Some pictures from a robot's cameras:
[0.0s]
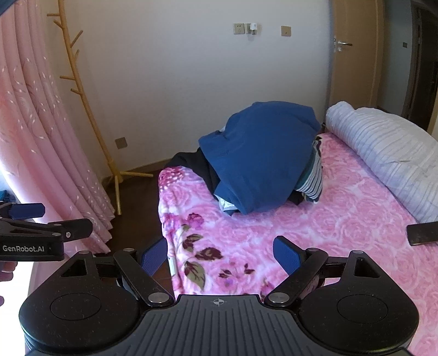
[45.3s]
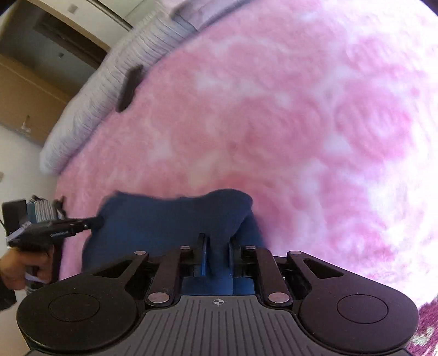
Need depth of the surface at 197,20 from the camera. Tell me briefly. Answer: Roughly 45 cm.
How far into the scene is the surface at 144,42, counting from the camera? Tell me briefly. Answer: Roughly 50 cm.
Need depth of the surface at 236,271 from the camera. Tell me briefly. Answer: 9 cm from the camera.
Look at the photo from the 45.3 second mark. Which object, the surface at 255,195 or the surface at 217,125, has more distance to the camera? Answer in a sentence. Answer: The surface at 217,125 is the more distant one.
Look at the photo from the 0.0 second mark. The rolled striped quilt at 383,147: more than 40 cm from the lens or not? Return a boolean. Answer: True
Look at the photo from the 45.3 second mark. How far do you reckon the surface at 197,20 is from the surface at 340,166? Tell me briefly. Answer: About 59 cm.
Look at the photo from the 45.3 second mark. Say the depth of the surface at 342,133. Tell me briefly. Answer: Maybe 15 cm.
